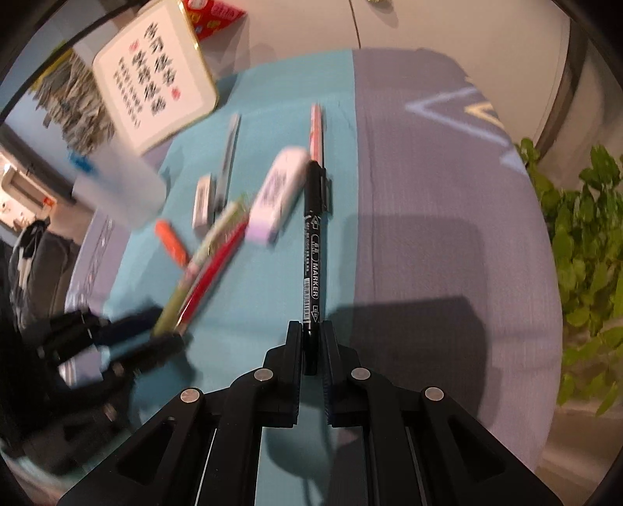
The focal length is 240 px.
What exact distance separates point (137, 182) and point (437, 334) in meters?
0.278

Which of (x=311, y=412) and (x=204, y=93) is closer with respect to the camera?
(x=311, y=412)

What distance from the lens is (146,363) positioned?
11.0 centimetres

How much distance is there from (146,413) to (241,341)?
12.0 cm

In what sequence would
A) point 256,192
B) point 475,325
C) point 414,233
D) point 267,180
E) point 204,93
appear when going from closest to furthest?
point 475,325, point 414,233, point 267,180, point 256,192, point 204,93

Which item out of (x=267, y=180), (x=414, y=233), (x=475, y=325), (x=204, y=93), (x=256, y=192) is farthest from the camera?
(x=204, y=93)

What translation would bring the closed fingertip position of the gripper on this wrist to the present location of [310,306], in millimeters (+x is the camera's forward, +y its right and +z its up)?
(0, 0, 14)

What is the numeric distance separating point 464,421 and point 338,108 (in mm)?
259

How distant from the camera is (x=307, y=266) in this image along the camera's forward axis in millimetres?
136

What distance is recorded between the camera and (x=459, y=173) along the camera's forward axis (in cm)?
14.6

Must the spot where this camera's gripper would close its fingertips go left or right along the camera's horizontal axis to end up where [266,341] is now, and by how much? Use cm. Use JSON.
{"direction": "left", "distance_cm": 2.7}

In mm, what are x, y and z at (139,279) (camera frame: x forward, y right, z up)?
(189, -164, -13)

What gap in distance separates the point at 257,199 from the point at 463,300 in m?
0.149

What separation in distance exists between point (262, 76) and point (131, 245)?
31.4 cm

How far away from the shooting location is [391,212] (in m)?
0.149

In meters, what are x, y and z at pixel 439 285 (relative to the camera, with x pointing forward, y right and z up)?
(0.124, 0.075, -0.011)

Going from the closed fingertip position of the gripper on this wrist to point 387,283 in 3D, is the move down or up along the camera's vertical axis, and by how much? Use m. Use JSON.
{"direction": "up", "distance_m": 0.026}

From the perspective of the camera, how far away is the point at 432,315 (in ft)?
0.392

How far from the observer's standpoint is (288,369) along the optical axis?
8.2 cm

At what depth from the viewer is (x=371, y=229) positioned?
149 mm

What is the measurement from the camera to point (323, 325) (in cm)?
11.7

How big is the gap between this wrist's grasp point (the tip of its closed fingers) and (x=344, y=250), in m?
0.054

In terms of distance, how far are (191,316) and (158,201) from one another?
144 millimetres

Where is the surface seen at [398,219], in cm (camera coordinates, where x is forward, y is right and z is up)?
(14.6, 5.8, 3.0)

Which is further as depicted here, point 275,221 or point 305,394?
point 275,221

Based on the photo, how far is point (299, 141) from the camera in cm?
19.7

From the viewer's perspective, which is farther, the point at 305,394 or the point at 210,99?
the point at 210,99
